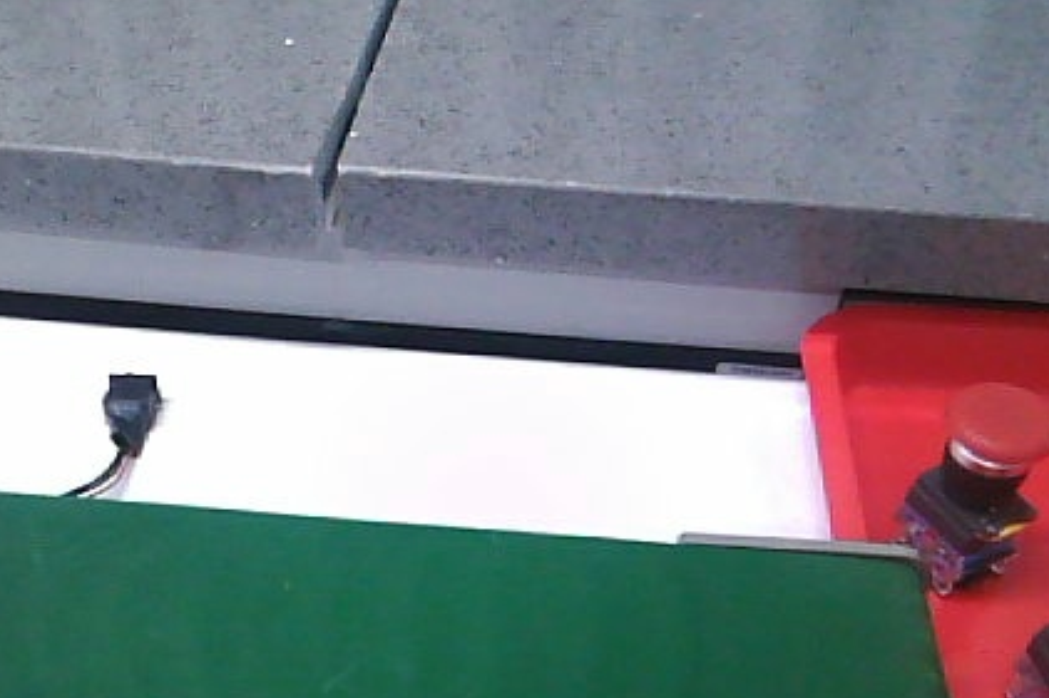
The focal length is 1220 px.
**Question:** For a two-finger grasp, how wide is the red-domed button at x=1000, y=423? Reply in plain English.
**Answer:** That'd be about 3.5 cm.

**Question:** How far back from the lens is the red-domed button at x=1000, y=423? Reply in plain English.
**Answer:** Maybe 41.9 cm.

